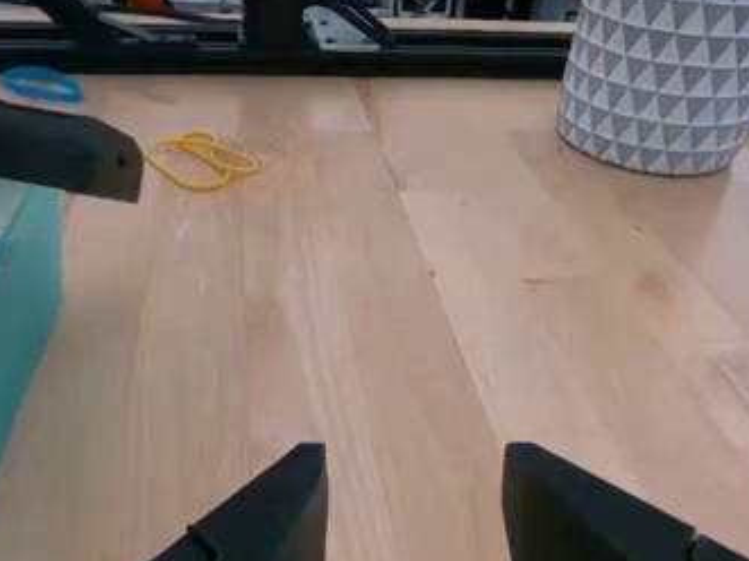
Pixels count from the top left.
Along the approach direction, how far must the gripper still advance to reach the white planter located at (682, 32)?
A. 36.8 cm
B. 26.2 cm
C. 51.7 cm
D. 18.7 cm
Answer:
A.
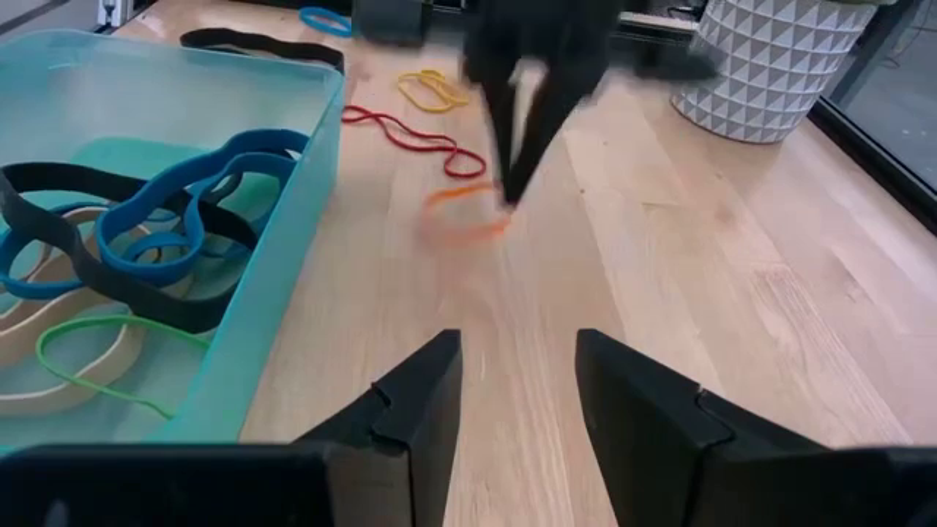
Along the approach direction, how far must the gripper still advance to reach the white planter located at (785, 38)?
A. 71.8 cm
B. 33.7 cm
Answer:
B.
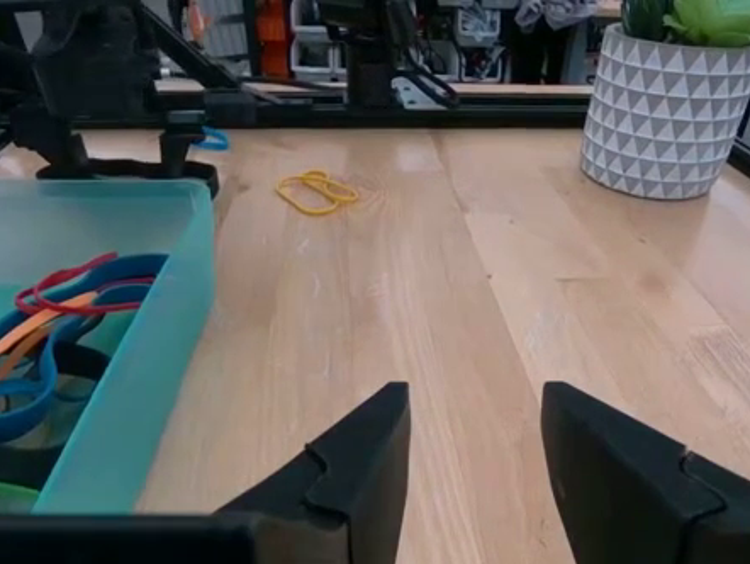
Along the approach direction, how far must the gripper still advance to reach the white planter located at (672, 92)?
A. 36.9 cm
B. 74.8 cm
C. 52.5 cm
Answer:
A.
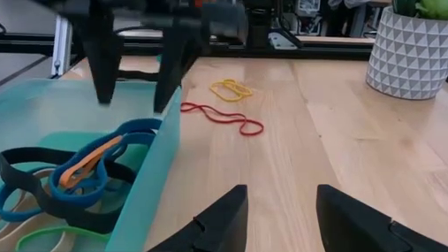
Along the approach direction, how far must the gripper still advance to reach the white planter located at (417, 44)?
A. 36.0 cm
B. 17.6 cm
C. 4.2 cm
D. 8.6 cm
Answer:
A.
